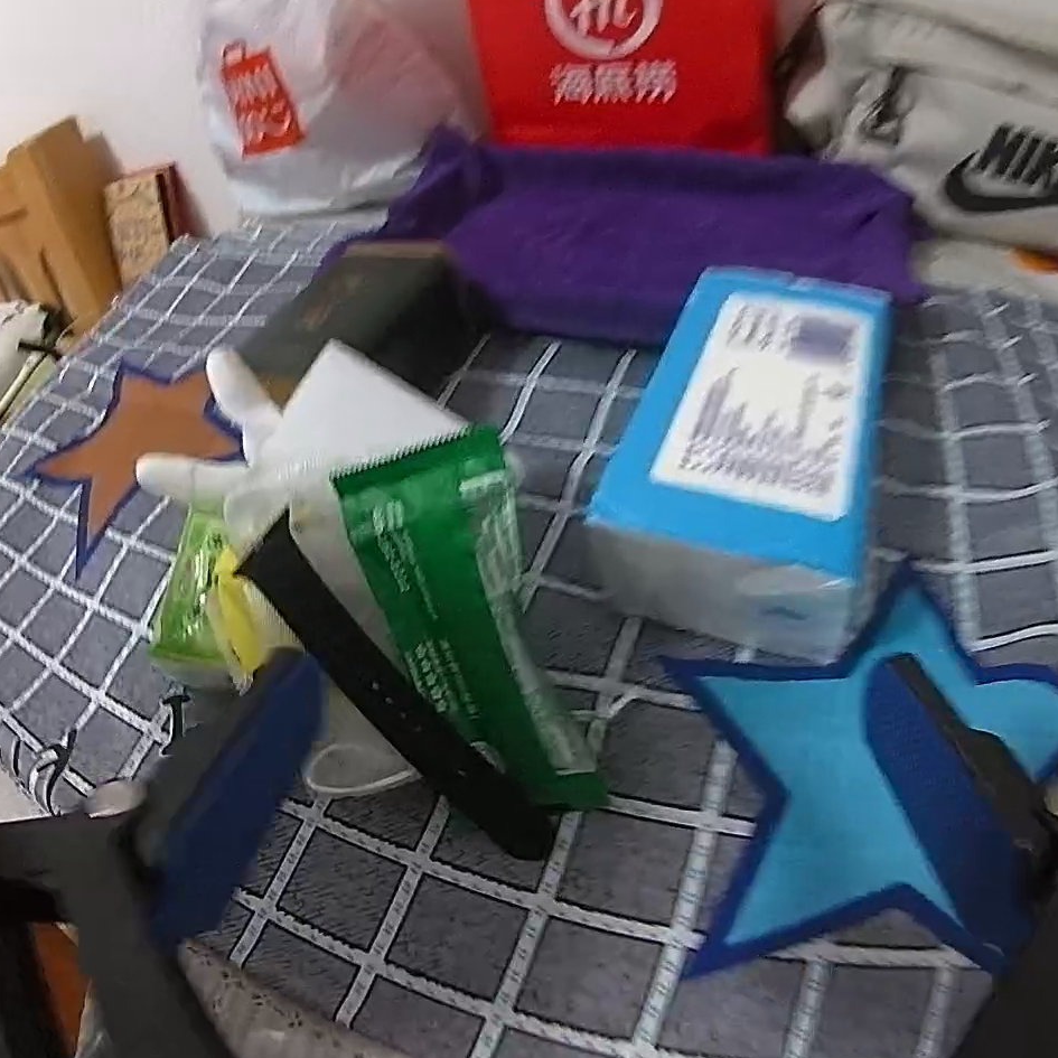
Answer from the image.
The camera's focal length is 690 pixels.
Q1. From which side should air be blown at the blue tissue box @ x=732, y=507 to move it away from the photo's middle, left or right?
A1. Left.

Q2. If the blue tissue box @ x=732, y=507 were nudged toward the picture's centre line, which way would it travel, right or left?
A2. Left.

